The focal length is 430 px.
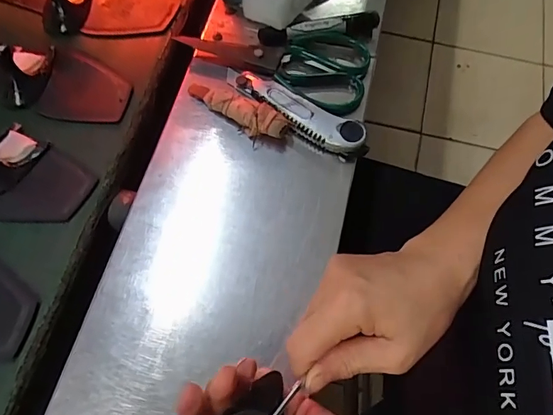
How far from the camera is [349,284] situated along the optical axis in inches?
10.31

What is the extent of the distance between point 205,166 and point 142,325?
6.19 inches

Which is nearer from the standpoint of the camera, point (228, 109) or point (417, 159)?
point (228, 109)

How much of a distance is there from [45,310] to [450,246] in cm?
34.4

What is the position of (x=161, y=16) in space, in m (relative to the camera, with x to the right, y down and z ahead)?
(-0.138, -0.231, 0.523)

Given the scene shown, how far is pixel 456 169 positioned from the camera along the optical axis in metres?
1.411

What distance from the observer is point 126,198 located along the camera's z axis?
439mm

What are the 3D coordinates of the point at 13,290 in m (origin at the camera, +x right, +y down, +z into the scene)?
(-0.235, 0.074, 0.397)

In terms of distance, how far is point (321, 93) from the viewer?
46.3 centimetres

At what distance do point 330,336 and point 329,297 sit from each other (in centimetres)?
2.3

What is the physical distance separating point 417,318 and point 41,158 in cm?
39.1

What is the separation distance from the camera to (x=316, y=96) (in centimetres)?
46.0

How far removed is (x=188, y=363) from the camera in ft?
1.167

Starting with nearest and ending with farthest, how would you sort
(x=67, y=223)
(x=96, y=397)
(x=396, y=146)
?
(x=96, y=397), (x=67, y=223), (x=396, y=146)

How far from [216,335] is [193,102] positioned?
9.42 inches

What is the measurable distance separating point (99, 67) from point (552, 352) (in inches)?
19.65

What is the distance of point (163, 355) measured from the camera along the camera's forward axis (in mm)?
358

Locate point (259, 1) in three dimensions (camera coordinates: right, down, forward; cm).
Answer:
(-1.9, -23.2, 48.2)

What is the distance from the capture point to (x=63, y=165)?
17.59 inches

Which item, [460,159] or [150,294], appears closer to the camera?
[150,294]

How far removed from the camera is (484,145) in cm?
140.4

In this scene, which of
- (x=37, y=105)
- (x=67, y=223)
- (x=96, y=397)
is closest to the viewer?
(x=96, y=397)

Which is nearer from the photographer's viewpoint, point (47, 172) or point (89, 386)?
point (89, 386)
